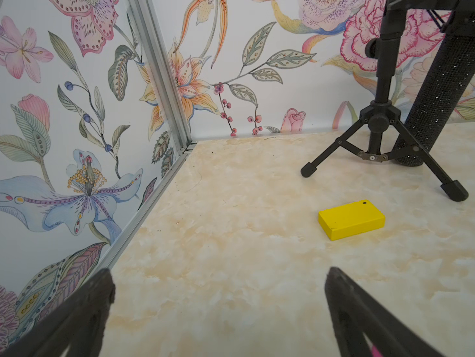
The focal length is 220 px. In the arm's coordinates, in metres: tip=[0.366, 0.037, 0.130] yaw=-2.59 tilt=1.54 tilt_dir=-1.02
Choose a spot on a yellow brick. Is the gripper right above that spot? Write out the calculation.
Yellow brick: pixel (352, 219)
Going straight down, the gripper lands: below the image
Offset right in the image ≈ 0.127 m
Offset up in the image ≈ 0.120 m
Image right, in the arm's axes = (cos(yaw), sin(yaw)) = (cos(-2.59), sin(-2.59)) = (-0.852, -0.524)
Image up, in the arm's axes = (-sin(yaw), cos(yaw)) = (0.524, -0.852)
Move = offset right × image right + offset up × image up = 0.127 × (-0.852, -0.524) + 0.120 × (0.524, -0.852) = (-0.045, -0.169) m
Goal = tip + move = (0.366, 0.037) + (-0.045, -0.169) = (0.321, -0.132) m
Length of the move = √((-0.045)² + (-0.169)²) = 0.175 m
Lined up (within 0.02 m)? 0.175 ≥ 0.02, so no
